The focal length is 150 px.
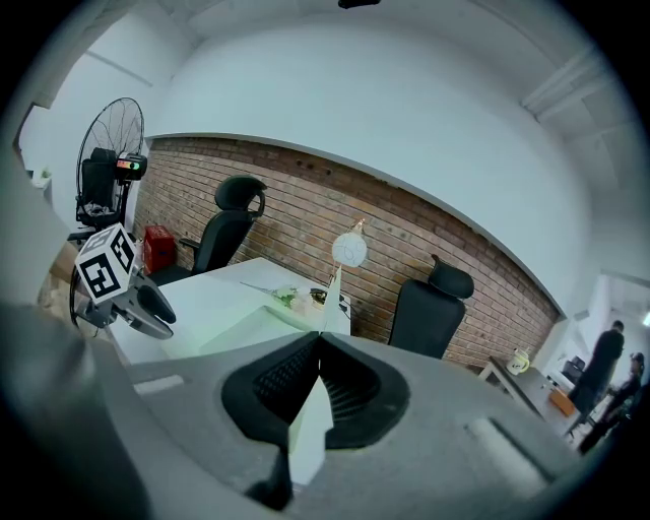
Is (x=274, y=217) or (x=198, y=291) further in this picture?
(x=274, y=217)

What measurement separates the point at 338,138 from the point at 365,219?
446 millimetres

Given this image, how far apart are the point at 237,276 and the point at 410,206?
3.072ft

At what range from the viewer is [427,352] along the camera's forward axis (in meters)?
0.631

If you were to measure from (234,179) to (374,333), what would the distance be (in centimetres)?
110.2

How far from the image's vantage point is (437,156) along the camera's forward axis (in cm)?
58.5

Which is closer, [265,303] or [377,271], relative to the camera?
[265,303]

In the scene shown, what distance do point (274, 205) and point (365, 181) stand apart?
1.803 ft

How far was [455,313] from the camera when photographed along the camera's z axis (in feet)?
2.131

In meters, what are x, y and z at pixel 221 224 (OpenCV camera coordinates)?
(-0.337, -0.107, 0.462)

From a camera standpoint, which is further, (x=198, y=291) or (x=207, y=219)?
(x=207, y=219)

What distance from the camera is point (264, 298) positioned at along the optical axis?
0.550 meters

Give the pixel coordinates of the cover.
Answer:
(310, 428)

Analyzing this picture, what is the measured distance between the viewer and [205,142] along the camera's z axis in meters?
0.922

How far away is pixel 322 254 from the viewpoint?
890 millimetres

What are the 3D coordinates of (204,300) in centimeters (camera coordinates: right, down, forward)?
(-35.8, 13.2, 39.5)

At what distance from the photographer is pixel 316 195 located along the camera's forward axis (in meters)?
0.850

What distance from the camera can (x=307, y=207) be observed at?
869 millimetres
